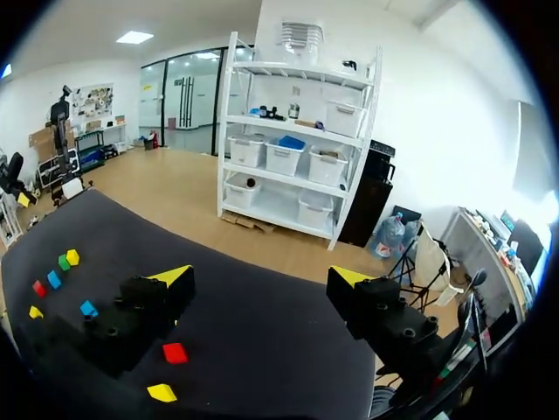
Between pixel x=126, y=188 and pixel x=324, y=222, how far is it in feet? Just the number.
8.3
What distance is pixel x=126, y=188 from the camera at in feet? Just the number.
6.7
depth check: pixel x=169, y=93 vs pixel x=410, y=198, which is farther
pixel x=169, y=93
